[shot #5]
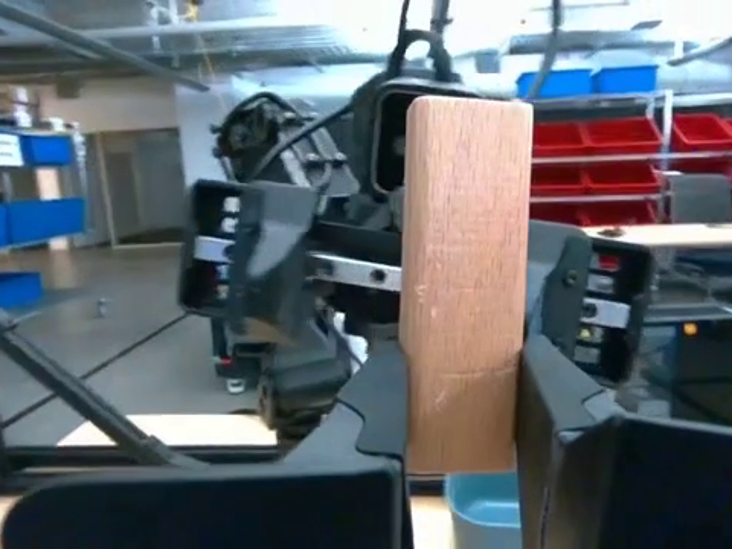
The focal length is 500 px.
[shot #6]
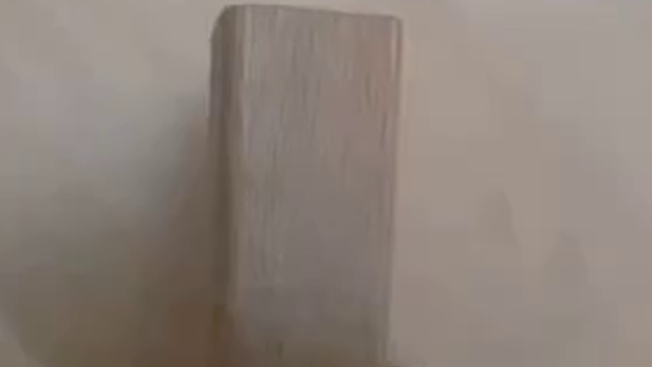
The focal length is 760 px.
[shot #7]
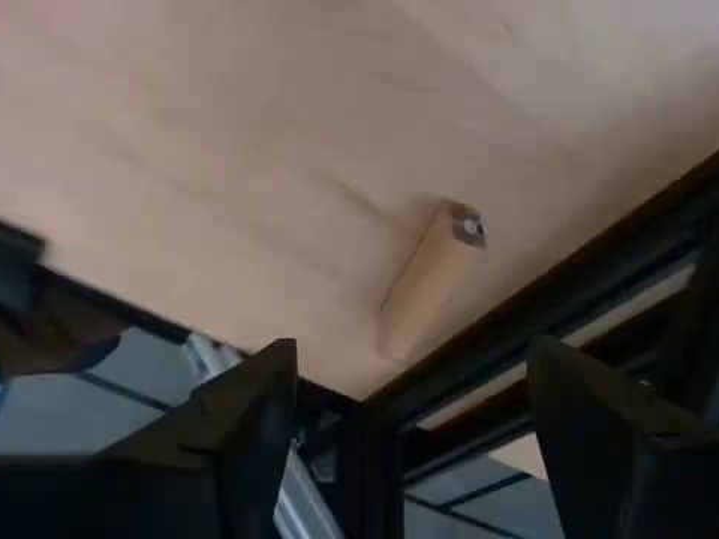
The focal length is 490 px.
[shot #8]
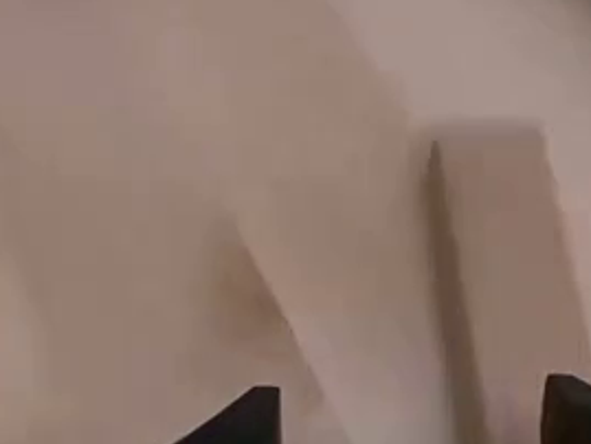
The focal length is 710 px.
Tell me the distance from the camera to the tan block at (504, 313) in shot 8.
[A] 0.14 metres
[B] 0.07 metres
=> A
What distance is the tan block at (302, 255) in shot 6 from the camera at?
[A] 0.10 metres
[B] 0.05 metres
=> A
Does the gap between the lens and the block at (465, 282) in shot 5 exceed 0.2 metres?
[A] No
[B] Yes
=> A
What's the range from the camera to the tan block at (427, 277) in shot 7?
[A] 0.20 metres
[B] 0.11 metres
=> A
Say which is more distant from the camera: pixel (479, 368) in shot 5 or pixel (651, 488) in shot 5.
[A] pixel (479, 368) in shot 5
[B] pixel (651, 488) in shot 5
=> A
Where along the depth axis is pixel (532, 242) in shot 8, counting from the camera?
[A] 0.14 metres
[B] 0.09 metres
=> A
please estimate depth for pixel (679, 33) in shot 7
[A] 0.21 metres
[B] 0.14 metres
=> B
